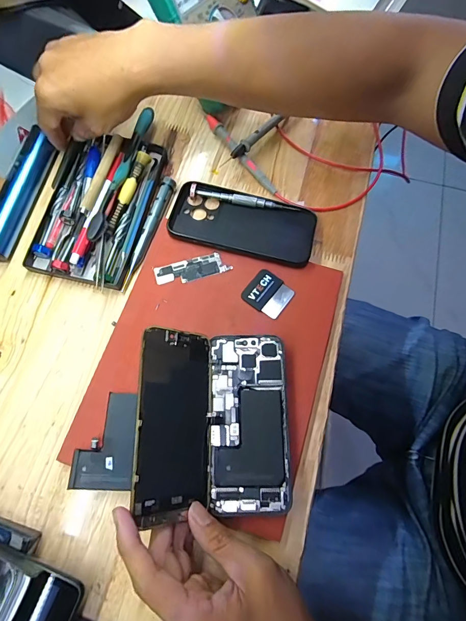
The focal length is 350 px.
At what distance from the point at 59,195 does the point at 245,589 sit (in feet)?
1.26

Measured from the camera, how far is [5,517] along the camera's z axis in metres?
0.28

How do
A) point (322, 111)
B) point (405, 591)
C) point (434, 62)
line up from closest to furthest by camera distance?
point (434, 62), point (322, 111), point (405, 591)

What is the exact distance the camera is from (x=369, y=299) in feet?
4.29

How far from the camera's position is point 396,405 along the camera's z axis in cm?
47.4

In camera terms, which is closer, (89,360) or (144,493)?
(144,493)

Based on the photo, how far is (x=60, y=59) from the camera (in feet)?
1.00

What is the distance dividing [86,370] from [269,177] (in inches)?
11.26

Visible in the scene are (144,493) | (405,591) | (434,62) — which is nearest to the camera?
(144,493)

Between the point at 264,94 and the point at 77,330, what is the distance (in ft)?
0.91

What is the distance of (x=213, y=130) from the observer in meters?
0.42

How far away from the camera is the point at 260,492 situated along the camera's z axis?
0.932 feet

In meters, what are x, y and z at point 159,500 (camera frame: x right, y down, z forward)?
(-0.052, 0.136, 0.251)

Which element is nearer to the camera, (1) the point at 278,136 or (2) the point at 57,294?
(2) the point at 57,294

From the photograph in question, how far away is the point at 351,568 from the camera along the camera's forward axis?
0.38 meters

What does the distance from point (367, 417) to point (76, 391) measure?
0.39 meters

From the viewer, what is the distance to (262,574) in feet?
0.76

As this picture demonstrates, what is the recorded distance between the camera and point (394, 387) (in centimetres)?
46.4

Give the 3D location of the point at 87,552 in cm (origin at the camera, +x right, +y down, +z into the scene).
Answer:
(-11.6, 19.2, 28.0)

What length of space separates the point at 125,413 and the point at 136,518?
8.9 cm

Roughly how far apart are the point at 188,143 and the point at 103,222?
0.15 meters

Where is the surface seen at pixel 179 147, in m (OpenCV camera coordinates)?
(-0.063, -0.193, 0.416)
